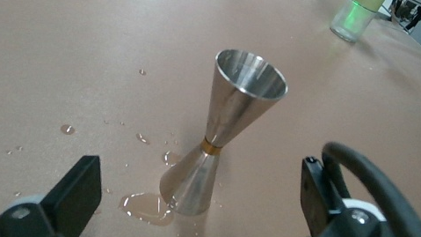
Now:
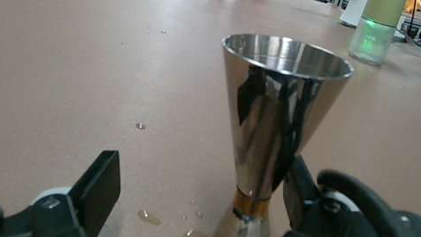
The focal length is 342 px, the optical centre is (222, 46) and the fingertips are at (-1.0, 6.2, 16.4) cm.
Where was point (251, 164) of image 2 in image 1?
[213, 125]
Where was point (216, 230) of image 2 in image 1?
[186, 156]
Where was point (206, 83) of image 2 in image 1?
[197, 40]
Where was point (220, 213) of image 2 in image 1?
[190, 146]
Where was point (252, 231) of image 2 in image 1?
[208, 161]
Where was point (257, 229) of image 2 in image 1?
[211, 161]
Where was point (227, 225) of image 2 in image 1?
[193, 155]
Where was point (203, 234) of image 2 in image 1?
[177, 155]
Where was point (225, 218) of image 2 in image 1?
[193, 151]
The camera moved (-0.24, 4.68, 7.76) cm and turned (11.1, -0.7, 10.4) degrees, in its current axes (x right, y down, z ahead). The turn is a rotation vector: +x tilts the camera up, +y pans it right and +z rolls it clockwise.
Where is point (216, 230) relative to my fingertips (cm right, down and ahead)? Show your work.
Match in image 1: (186, 156)
Lens distortion: small
Corrected for the turn = (186, 156) rotated by (-11.1, 0.7, -10.4) degrees = (216, 239)
Disparity in y = 239 - 230 = 9 px, too small to triangulate
Estimated depth ~ 17.0 cm
Right of the camera = (x - centre x) * depth / focal length = (216 - 222) * 17.0 / 342 = -0.3 cm
Down from the camera = (y - centre y) * depth / focal length = (230 - 46) * 17.0 / 342 = 9.1 cm
Offset = (right, down, depth) - fingertips = (-0.3, 9.1, 17.0) - (-1.0, 6.2, 16.4) = (0.7, 2.9, 0.6) cm
Is that point where the fingertips would close? no
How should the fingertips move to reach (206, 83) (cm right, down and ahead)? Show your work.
Match in image 1: (197, 40)
Lens distortion: small
Corrected for the turn = (197, 40) rotated by (-11.1, 0.7, -10.4) degrees = (206, 111)
Disparity in y = 111 - 83 = 28 px
Pixels from centre = 111 - 46 = 65 px
Depth = (focal length * move down - pixels from centre * move ahead) / disparity = (342 * 4.68 - 65 * 7.76) / 28 = (1600.56 - 504.4) / 28 = 1096.16 / 28 = 39.1 cm
Right of the camera = (x - centre x) * depth / focal length = (206 - 222) * 39.1 / 342 = -1.8 cm
Down from the camera = (y - centre y) * depth / focal length = (83 - 46) * 39.1 / 342 = 4.2 cm
Offset = (right, down, depth) - fingertips = (-1.8, 4.2, 39.1) - (-1.0, 6.2, 16.4) = (-0.8, -2.0, 22.7) cm
Is that point where the fingertips would close? no
